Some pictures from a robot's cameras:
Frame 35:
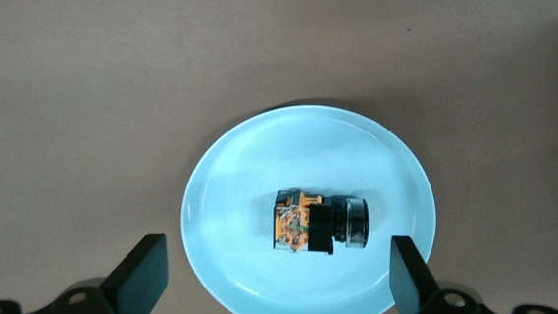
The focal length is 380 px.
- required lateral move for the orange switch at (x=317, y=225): right
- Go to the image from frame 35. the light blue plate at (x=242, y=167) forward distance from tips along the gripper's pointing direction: 118 mm
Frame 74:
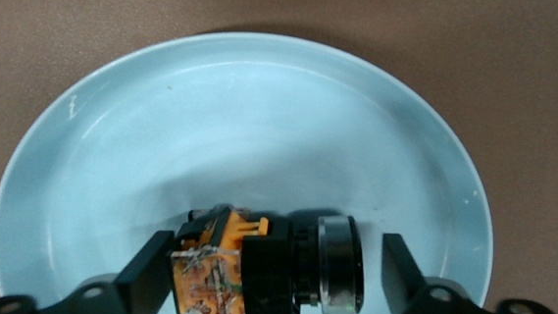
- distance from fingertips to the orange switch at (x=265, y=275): 36 mm
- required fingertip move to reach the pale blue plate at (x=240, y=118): left by 12 mm, up by 62 mm, back by 20 mm
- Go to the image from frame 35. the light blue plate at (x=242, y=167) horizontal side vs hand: left
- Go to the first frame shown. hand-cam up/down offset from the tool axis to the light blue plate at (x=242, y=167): up by 11 mm
